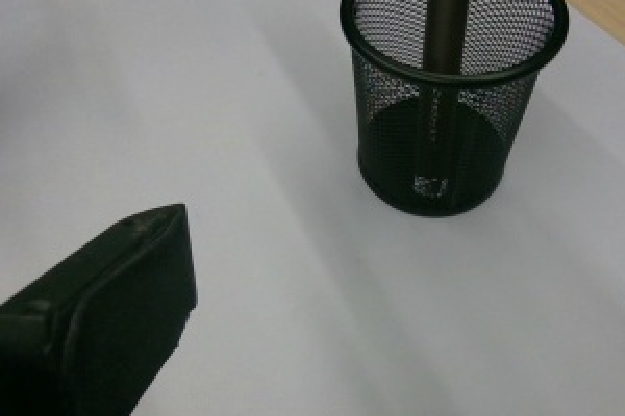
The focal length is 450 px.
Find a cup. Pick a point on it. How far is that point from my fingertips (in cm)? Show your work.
Where the fingertips would meet: pixel (409, 227), depth ≈ 11.2 cm
Cup: pixel (451, 100), depth ≈ 16.7 cm
Forward = object depth - fingertip depth = 16.7 - 11.2 = 5.5 cm
Right of the fingertips ≈ 2.0 cm
Down from the fingertips ≈ -4.3 cm
Total distance = √(forward² + right² + down²) = √(5.5² + 2.0² + (-4.3)²) = 7.3 cm
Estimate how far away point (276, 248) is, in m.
0.230
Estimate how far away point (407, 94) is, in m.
0.172
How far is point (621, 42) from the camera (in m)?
0.336
